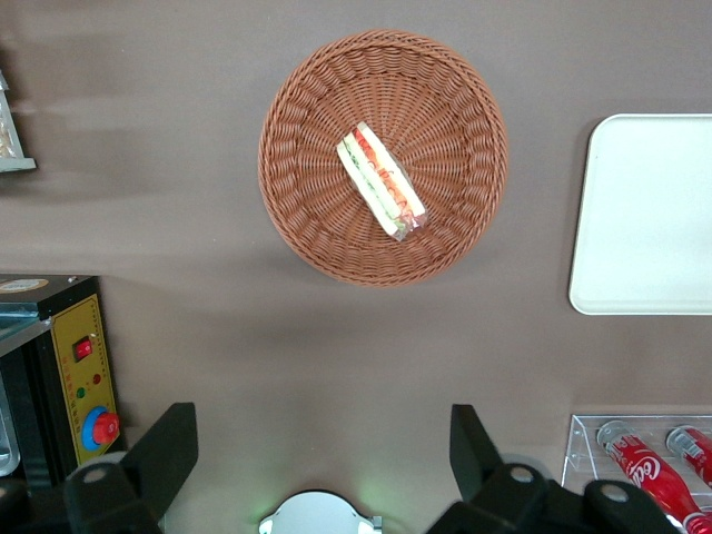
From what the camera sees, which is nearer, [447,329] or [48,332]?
[48,332]

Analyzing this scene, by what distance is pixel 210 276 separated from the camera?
0.603m

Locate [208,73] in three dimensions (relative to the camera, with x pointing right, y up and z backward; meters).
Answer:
(-0.186, 0.246, -0.531)

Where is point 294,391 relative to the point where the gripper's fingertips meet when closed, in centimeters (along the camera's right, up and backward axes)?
(-8.6, -12.6, -48.9)

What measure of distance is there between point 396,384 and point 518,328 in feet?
0.644

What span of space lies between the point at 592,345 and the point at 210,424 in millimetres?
588

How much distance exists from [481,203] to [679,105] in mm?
278

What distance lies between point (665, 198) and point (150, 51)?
682mm

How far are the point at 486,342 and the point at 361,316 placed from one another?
187mm

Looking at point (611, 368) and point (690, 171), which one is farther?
point (611, 368)

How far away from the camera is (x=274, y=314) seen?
618 millimetres

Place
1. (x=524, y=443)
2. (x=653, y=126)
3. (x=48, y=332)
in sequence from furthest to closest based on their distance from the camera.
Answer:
(x=524, y=443), (x=653, y=126), (x=48, y=332)

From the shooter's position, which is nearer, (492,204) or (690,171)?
(492,204)

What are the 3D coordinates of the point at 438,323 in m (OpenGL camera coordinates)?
(0.114, -0.072, -0.619)

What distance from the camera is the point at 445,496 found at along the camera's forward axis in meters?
0.703

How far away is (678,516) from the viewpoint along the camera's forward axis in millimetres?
529

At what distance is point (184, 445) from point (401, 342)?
50.5 cm

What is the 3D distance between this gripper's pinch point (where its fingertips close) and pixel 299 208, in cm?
41.9

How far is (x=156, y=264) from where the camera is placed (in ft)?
1.968

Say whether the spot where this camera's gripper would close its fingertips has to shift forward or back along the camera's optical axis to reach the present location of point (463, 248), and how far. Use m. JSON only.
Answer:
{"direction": "forward", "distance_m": 0.368}

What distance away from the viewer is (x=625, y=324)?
2.019ft

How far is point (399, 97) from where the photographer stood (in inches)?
20.66

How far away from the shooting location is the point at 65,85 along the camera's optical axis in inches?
21.13

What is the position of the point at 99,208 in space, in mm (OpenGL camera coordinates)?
(-350, 87, -579)

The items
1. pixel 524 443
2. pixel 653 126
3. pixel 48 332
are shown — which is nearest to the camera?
pixel 48 332

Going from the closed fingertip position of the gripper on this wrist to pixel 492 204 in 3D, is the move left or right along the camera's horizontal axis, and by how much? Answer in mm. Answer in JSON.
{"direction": "right", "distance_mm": 171}

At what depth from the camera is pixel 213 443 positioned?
2.233 ft
